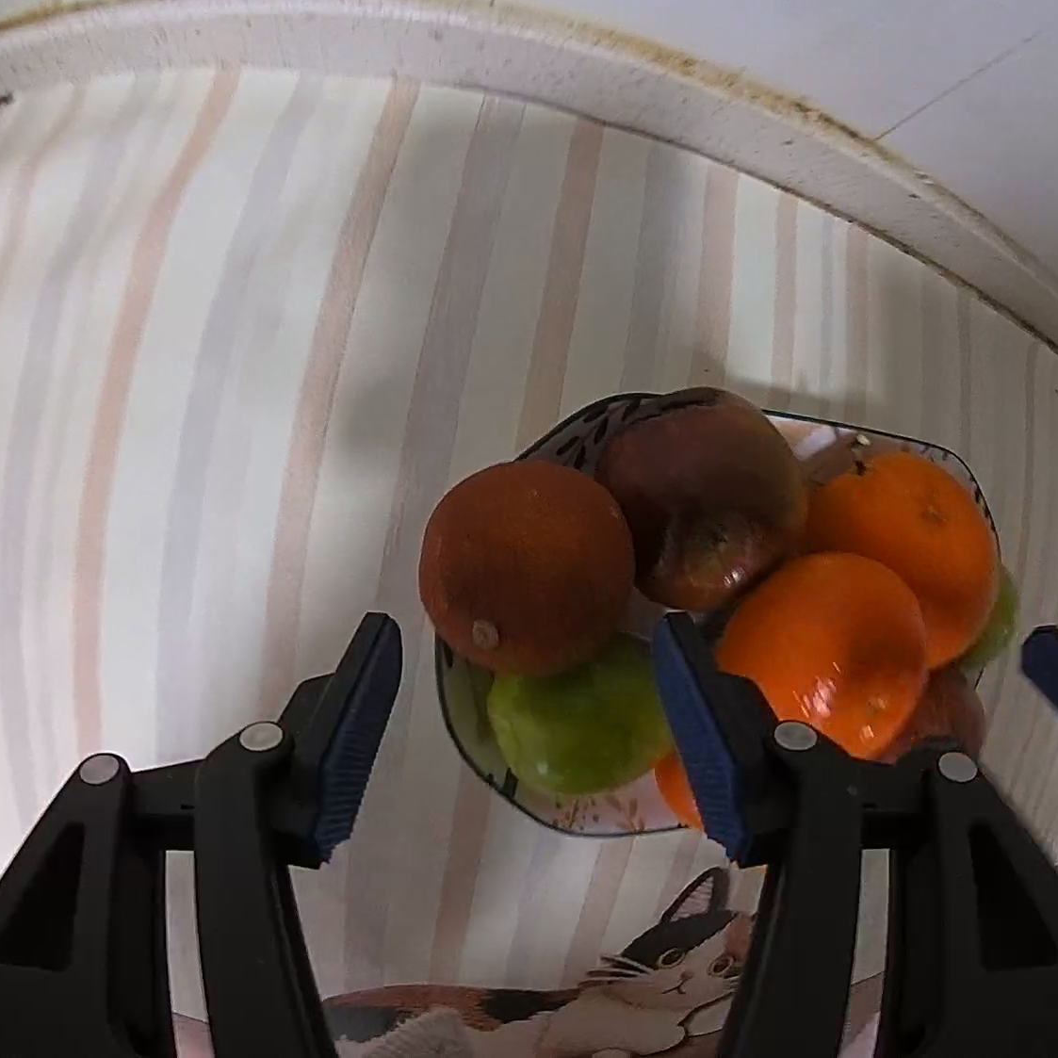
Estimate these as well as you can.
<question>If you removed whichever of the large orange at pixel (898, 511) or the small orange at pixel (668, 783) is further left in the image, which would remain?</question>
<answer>the large orange</answer>
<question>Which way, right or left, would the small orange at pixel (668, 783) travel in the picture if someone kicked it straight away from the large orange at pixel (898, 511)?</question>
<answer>left</answer>
